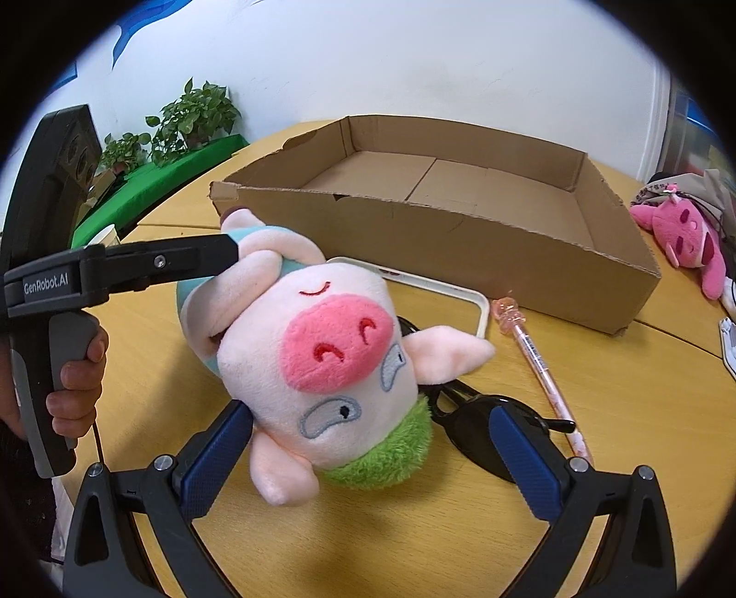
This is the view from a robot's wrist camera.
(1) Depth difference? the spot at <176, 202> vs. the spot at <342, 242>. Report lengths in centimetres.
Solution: 23.5 cm.
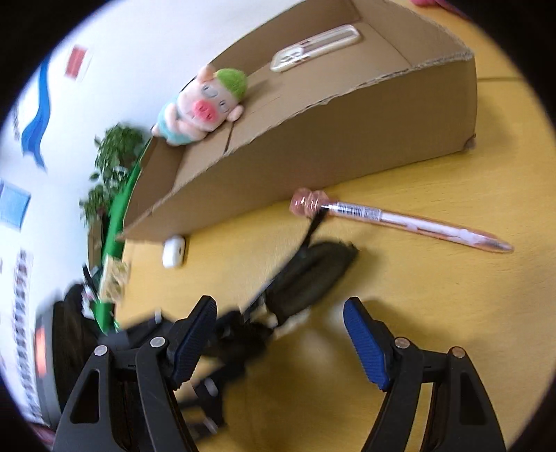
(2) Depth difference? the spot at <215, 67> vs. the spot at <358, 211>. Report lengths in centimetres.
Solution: 17.9 cm.
